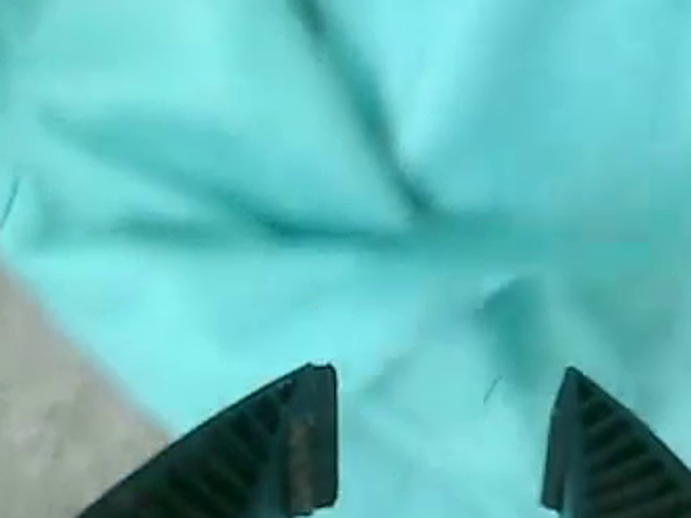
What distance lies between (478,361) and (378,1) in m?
0.068

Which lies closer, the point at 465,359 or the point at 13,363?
the point at 465,359

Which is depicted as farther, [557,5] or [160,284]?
[160,284]

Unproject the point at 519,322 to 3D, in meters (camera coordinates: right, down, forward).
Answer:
(0.032, 0.012, 0.172)

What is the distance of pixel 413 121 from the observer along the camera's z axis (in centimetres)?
15.9

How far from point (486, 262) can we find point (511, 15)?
44 millimetres

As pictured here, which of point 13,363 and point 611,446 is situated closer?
point 611,446

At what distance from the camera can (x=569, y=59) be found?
152 millimetres

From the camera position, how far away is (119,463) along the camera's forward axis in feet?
0.772

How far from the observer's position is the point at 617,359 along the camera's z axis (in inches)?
6.90

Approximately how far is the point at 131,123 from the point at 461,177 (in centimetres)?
5.8

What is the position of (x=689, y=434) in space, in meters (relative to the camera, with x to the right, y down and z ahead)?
(0.068, 0.035, 0.182)

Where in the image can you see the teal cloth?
[405,54]

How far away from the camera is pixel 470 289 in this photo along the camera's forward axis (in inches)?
6.59

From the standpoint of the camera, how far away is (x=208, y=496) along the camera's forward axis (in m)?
0.104

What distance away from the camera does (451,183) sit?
0.543 ft

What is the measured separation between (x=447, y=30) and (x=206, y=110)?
0.043 m

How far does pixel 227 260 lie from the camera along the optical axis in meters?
0.172
